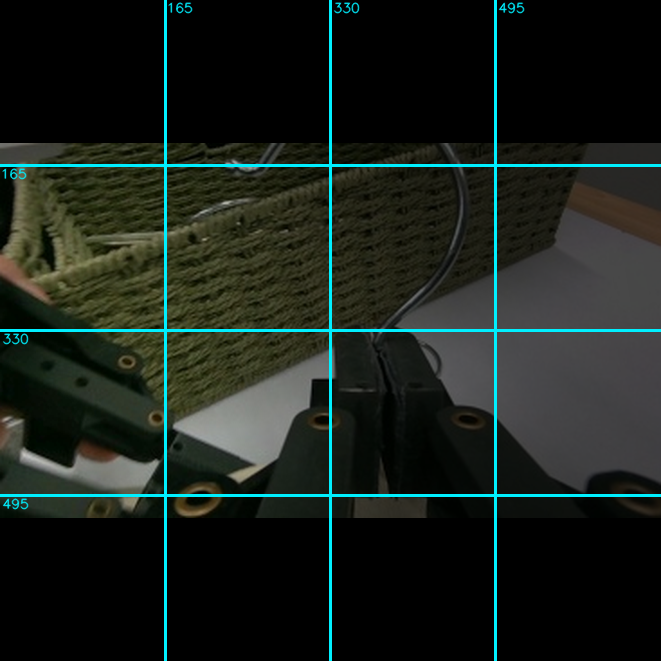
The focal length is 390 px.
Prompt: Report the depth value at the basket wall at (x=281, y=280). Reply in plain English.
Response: Maybe 22.9 cm.

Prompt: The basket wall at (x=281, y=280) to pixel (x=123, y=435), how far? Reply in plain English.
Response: I get 12.8 cm.

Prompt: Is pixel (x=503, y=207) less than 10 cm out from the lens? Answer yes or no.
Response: no

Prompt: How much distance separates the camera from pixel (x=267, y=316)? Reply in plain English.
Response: I'd estimate 23.8 cm.

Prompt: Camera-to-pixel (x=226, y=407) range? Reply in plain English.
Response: Its depth is about 25.8 cm.

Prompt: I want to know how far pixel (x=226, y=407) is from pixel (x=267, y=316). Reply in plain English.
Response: It's about 6.9 cm.

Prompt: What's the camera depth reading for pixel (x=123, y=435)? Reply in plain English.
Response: Somewhere near 12.3 cm.

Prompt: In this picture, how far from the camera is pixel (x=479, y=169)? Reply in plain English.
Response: It's about 25.2 cm away.

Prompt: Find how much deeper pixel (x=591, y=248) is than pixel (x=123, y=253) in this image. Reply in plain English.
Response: Pixel (x=591, y=248) sits 15.3 cm further back.

